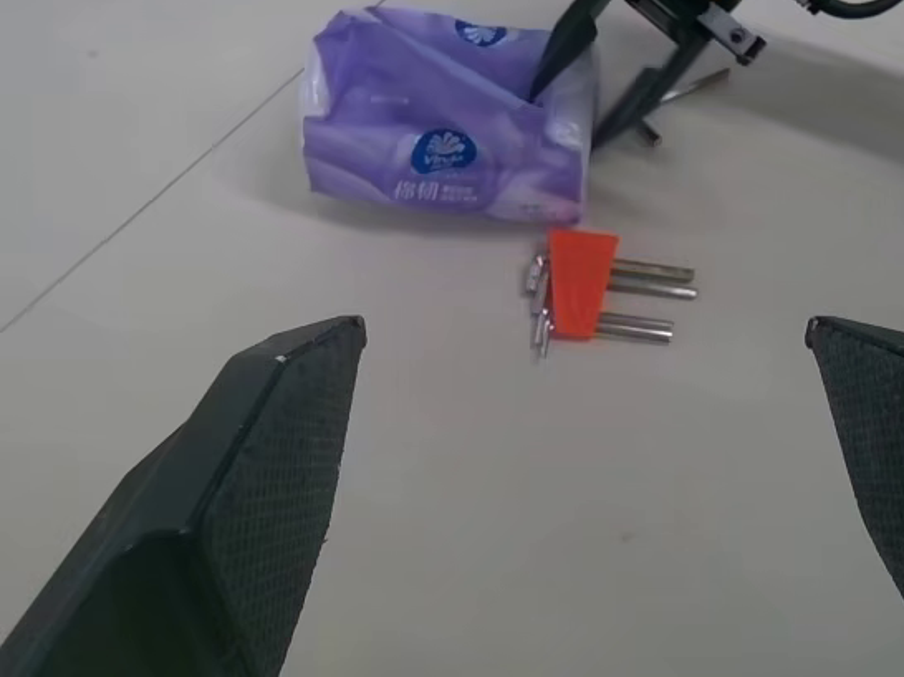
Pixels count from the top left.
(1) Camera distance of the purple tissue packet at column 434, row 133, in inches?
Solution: Approx. 10.5 in.
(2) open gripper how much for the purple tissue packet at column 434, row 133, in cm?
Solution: Approx. 12.0 cm.
